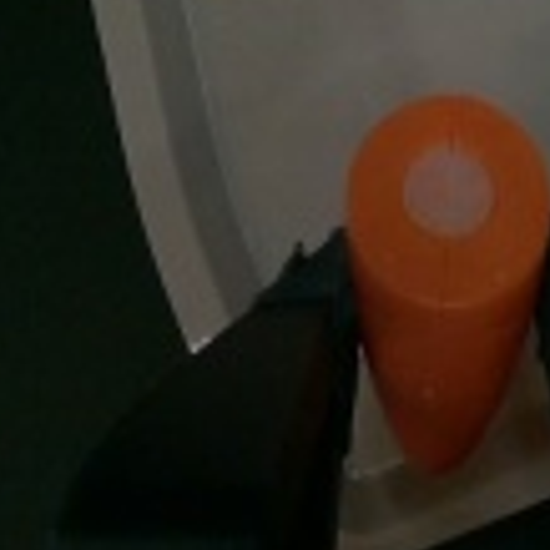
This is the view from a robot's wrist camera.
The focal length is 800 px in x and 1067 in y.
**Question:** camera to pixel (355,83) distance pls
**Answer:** 17 centimeters

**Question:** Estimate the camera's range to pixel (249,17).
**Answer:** 18 centimeters

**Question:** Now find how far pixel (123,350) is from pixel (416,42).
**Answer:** 9 centimeters

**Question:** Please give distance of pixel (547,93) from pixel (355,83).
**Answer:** 4 centimeters

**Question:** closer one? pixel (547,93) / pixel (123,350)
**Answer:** pixel (547,93)

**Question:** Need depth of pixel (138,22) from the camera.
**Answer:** 18 centimeters

